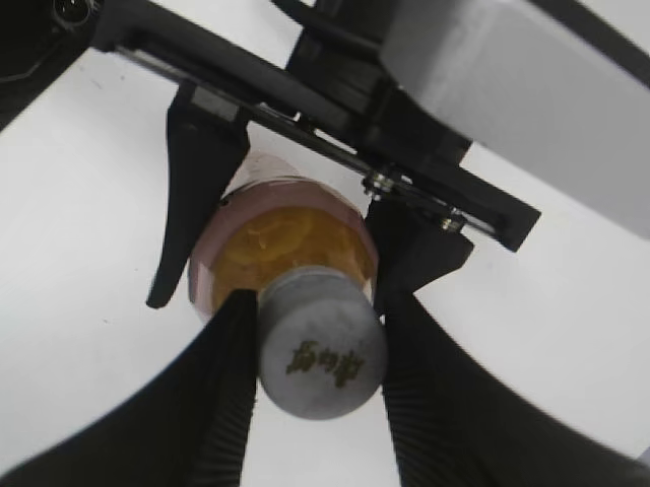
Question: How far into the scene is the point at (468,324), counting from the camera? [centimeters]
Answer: About 37.7 cm.

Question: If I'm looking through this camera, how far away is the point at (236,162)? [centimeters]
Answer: About 14.5 cm.

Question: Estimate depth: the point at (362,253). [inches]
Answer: About 6.2 in.

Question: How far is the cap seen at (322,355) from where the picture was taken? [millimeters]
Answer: About 108 mm.

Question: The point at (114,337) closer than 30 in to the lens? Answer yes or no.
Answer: Yes.

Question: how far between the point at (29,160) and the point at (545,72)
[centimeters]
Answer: About 28.4 cm.

